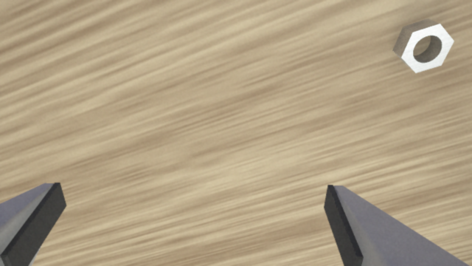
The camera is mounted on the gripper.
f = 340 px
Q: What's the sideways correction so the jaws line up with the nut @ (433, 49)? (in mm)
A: Right 132 millimeters.
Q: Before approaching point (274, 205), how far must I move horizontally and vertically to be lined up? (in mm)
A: Right 45 millimeters, then down 122 millimeters.
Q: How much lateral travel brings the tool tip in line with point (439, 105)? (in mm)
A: Right 152 millimeters.
